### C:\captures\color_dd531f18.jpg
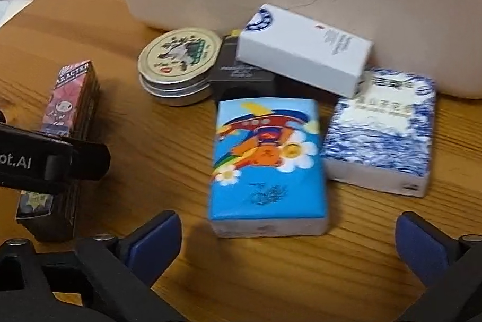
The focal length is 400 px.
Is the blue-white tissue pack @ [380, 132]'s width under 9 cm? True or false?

True.

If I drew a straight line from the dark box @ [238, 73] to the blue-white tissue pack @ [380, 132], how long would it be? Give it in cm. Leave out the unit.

7.4

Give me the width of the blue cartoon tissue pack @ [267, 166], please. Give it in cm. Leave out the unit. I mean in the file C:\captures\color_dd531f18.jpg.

4.7

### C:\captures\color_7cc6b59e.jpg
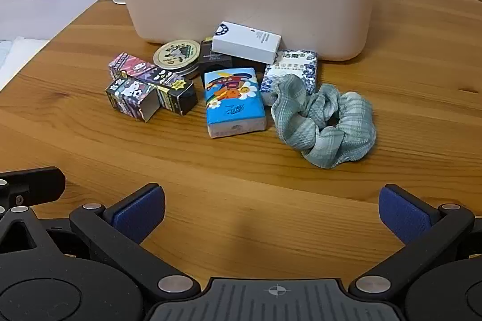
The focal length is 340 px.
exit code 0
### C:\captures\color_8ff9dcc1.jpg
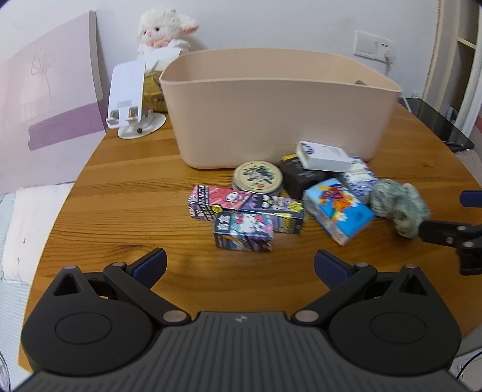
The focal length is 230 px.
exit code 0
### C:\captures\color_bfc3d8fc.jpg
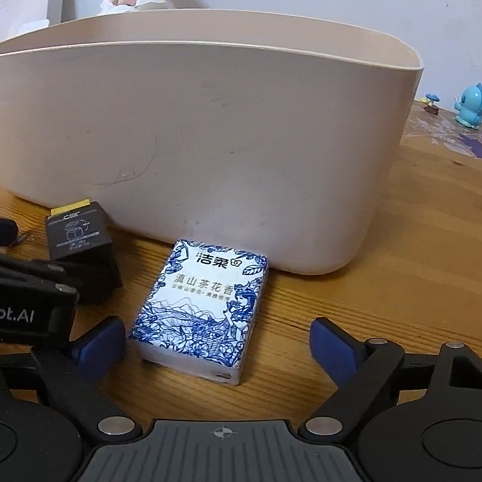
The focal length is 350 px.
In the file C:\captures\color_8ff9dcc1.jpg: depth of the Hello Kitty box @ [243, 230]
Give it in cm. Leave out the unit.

18.8

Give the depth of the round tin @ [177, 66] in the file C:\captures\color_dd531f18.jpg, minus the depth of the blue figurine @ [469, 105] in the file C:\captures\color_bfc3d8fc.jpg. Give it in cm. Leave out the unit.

-18.6

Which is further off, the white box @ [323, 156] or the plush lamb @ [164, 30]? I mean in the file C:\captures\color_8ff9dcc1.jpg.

plush lamb

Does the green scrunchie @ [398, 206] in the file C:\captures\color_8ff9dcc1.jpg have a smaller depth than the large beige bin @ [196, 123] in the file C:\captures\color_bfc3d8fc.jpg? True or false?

False.

